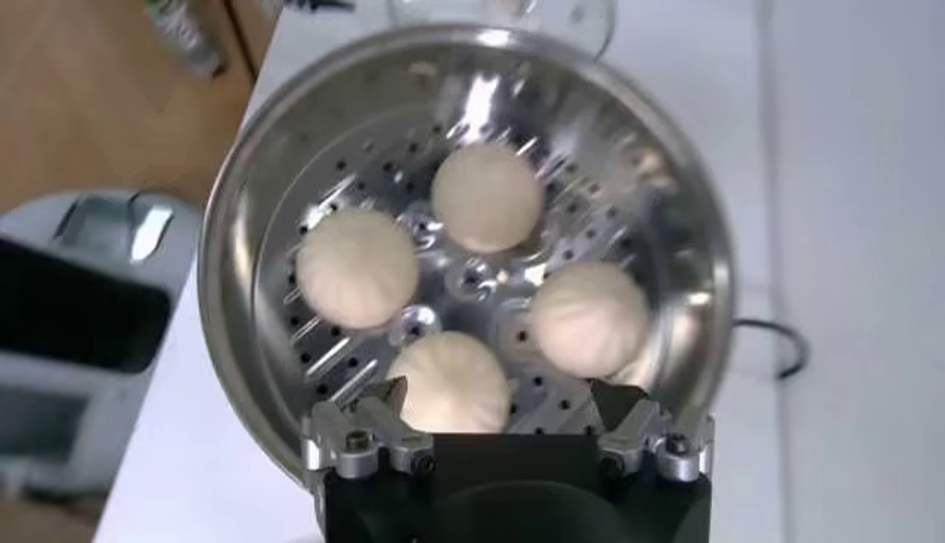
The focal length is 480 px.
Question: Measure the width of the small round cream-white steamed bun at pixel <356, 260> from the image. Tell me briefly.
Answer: That'd be about 3 inches.

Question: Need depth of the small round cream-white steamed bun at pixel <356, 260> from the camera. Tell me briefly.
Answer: That's 11 inches.

